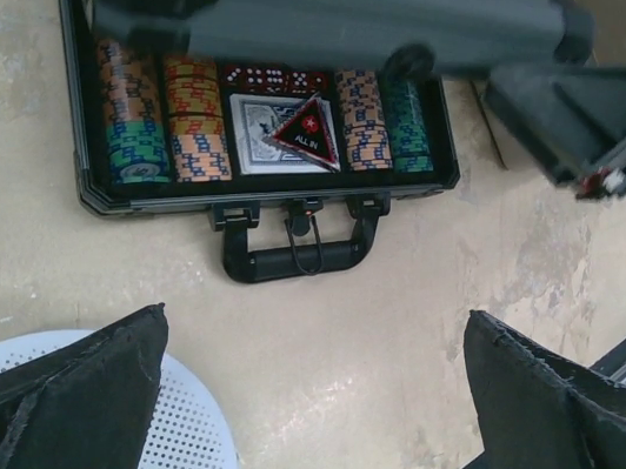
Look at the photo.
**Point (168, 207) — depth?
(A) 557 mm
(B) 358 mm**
B

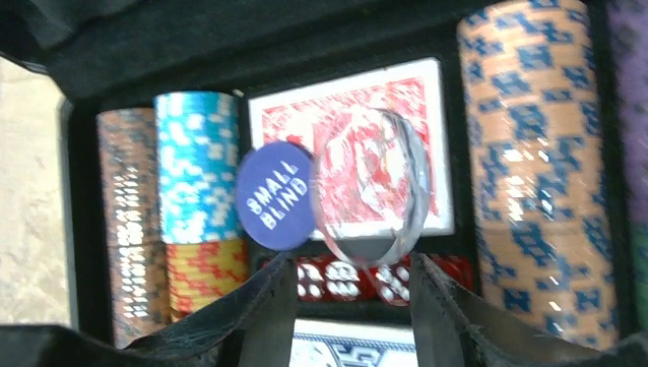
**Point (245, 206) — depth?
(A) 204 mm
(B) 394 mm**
A

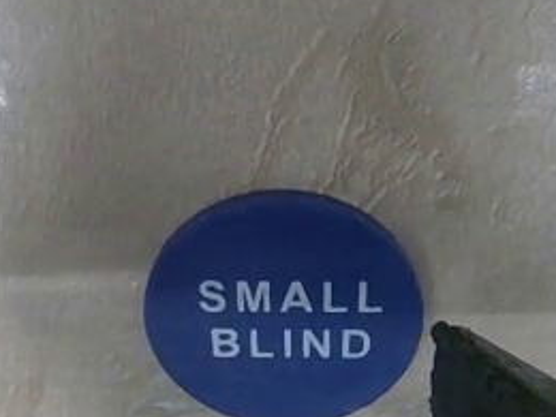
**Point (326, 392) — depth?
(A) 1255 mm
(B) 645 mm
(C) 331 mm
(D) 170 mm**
D

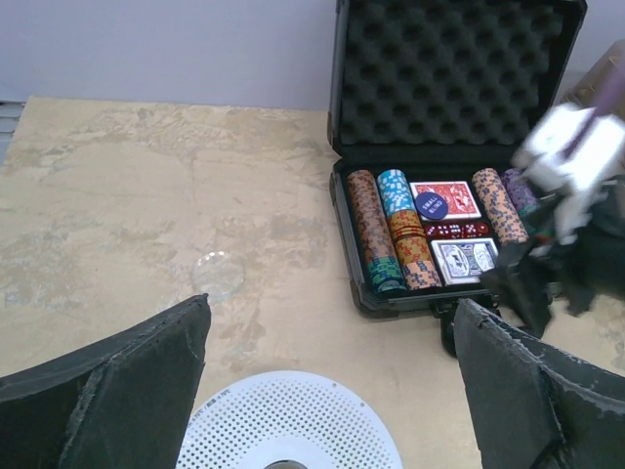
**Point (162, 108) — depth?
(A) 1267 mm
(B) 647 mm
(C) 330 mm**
B

